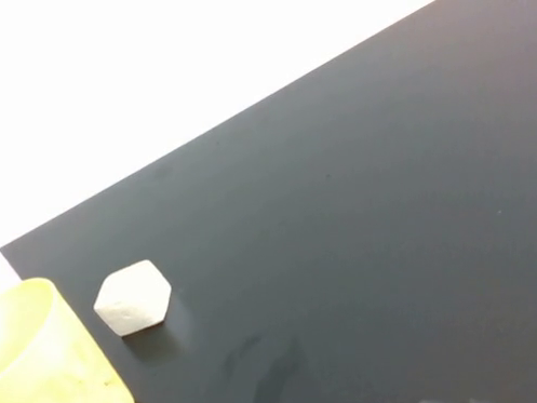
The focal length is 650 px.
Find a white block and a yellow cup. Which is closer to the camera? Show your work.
White block: pixel (133, 296), depth ≈ 32.6 cm
Yellow cup: pixel (23, 373), depth ≈ 24.0 cm
Comparison: 24.0 < 32.6
Answer: yellow cup
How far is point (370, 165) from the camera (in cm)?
33.4
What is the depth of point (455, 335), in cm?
23.6
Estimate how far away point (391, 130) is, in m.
0.346
